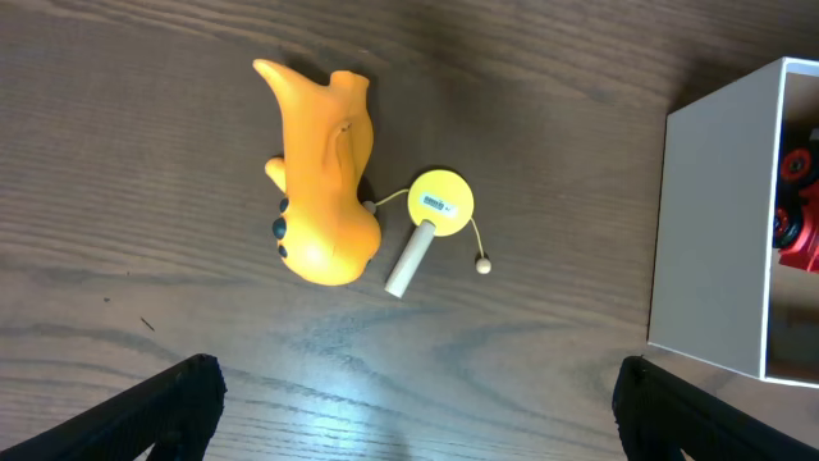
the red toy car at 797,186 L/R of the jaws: Right.
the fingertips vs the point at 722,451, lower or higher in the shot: Higher.
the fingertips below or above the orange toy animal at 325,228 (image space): Below.
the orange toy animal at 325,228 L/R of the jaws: Left.
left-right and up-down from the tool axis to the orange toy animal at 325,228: Left by 5.2cm, then down by 3.7cm.
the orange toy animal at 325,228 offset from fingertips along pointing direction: 15.6cm.
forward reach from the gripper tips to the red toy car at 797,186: 19.7cm.
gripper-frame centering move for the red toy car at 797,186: Right by 26.4cm, then down by 2.4cm.
